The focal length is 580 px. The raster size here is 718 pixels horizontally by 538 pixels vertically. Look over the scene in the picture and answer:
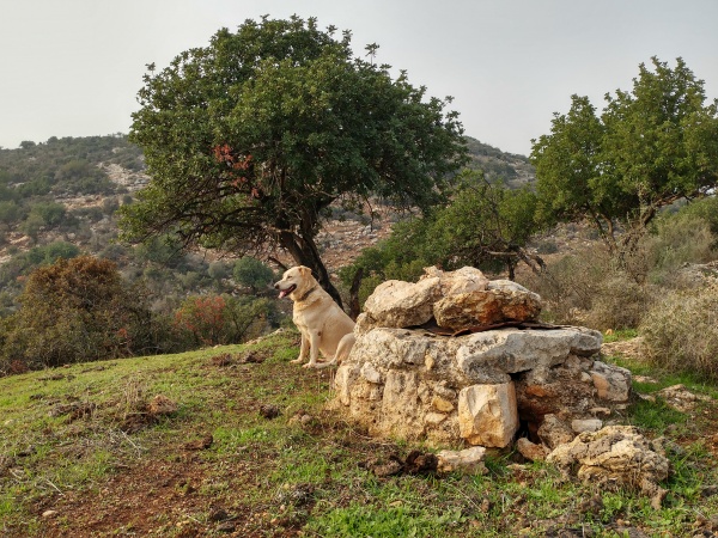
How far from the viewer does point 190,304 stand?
18.3m

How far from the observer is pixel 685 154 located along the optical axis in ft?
53.2

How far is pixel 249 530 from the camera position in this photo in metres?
4.11

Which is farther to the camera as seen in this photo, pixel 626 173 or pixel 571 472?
pixel 626 173

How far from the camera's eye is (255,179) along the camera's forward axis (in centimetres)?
1065

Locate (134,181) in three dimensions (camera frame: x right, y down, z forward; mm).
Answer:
(-17056, -6695, 44580)

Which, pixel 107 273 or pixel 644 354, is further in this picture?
pixel 107 273

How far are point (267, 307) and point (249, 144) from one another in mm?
13535

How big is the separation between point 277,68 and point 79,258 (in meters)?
10.00

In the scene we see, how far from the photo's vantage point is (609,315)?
11.7 meters

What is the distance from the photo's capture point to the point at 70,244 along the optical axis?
33.0 metres

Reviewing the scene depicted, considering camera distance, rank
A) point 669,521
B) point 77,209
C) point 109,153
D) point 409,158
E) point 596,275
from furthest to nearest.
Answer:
point 109,153 → point 77,209 → point 596,275 → point 409,158 → point 669,521

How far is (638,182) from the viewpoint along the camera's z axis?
1545 centimetres

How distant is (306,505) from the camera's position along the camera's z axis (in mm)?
4416

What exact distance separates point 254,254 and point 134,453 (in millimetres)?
7660

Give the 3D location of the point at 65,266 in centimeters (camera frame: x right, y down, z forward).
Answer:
(-848, -9, 1697)

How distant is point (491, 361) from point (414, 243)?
33.6 ft

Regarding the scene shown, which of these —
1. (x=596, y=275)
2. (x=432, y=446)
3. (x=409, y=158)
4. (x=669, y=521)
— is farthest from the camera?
(x=596, y=275)

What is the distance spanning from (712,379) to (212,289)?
2347cm

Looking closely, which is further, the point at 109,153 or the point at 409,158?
the point at 109,153

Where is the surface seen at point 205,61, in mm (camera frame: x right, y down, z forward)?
(-3112, -4208, 11830)

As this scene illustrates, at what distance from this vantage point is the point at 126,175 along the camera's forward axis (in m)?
46.1

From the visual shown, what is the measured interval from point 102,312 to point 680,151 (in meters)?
17.0
